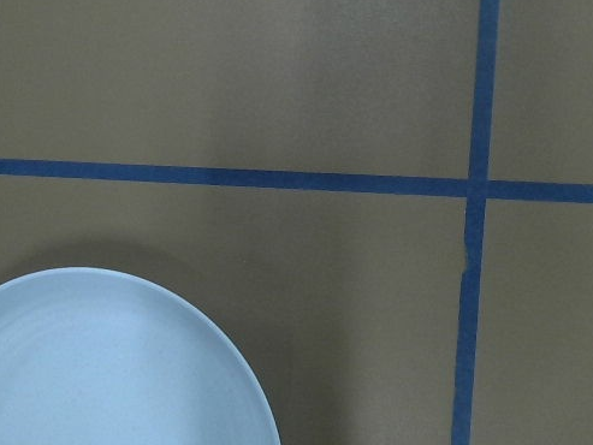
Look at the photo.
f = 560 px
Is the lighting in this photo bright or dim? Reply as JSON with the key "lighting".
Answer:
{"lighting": "dim"}
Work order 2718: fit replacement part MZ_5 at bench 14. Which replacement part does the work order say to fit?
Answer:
The work order says to fit part MZ_5.
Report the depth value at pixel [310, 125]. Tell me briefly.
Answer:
The camera is 32.3 cm from pixel [310, 125].
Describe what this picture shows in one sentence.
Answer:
A pale blue, round plate-like object sits partly in view on a grey-brown surface marked with crossing dark blue lines.
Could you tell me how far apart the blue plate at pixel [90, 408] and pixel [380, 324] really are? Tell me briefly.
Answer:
approx 18.0 cm
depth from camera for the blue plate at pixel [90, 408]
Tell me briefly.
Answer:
Somewhere near 32.8 cm.
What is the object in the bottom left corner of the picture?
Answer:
A pale, round plate or shallow dish
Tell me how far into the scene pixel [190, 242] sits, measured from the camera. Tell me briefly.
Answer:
32.8 cm.
